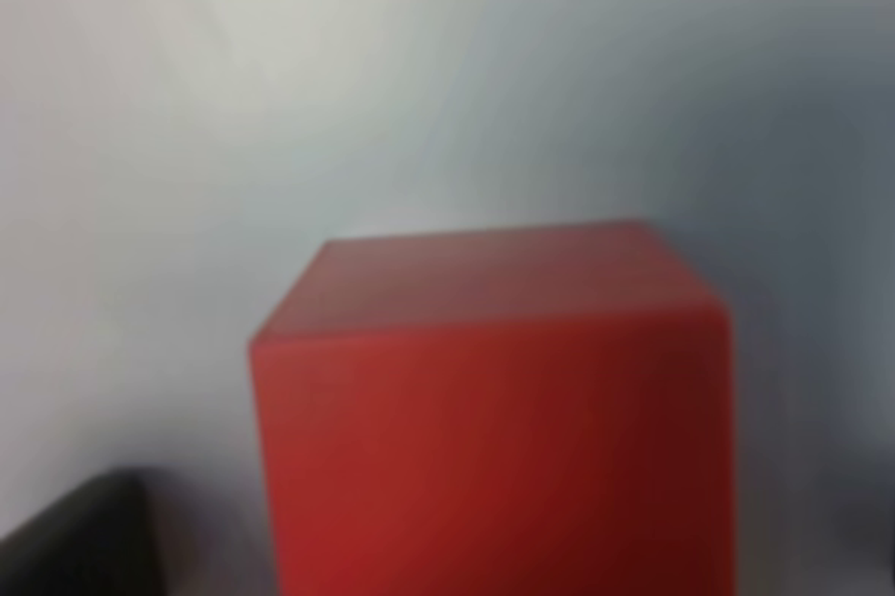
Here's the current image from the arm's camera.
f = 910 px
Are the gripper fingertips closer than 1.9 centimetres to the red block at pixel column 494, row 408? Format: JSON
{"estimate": false}
